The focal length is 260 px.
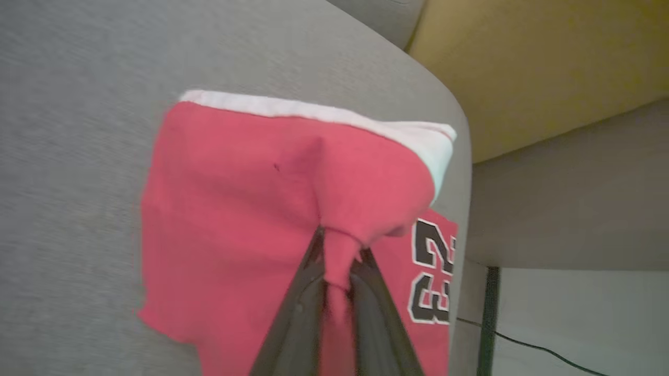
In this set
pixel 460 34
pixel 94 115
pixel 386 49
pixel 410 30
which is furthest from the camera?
pixel 410 30

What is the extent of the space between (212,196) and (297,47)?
0.193 m

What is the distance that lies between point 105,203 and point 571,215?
62.4 cm

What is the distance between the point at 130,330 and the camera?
0.531 ft

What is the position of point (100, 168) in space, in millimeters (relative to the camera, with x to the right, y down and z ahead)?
(-156, -27, 166)

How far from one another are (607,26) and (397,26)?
264 mm

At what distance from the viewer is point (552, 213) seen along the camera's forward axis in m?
0.459

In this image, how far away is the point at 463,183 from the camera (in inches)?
14.09

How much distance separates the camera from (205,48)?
0.214 meters

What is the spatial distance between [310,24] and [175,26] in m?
0.138

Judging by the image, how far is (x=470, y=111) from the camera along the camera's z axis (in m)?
0.431

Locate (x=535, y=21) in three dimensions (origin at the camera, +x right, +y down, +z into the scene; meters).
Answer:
(0.241, -0.226, 0.295)

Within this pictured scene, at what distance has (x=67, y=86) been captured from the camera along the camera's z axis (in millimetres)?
165

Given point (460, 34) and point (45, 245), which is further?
point (460, 34)

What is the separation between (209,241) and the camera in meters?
0.159

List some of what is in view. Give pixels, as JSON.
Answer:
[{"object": "cable", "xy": [527, 345]}, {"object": "garment", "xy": [251, 198]}]

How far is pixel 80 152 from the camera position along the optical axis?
0.533ft

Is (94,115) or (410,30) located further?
(410,30)
